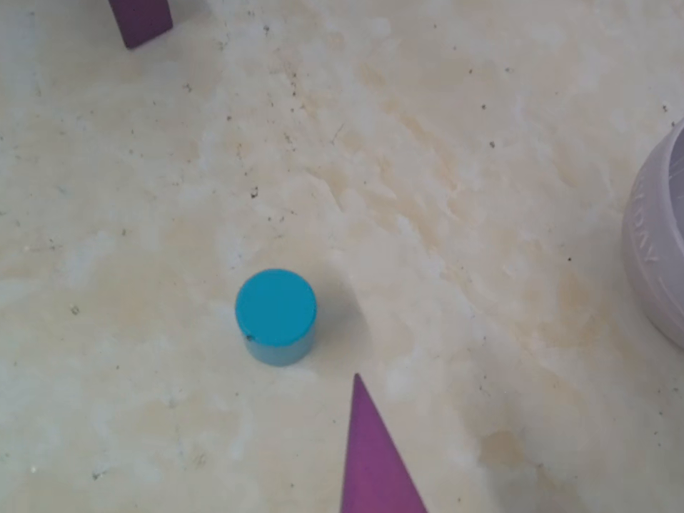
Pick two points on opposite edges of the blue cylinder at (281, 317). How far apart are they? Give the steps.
True span: about 2.8 cm
Edge pixels: (236, 317), (315, 317)
Span in the image = 315 - 236 = 79 px
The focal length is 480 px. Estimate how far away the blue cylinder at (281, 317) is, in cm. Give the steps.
Depth = focal length * true span / span in the image = 480 * 2.8 / 79 = 17.0 cm
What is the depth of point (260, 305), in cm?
17.8
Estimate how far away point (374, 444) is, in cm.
9.5
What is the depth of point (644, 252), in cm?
20.4
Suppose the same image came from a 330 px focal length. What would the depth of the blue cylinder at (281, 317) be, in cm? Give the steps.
Depth = focal length * true span / span in the image = 330 * 2.8 / 79 = 11.7 cm
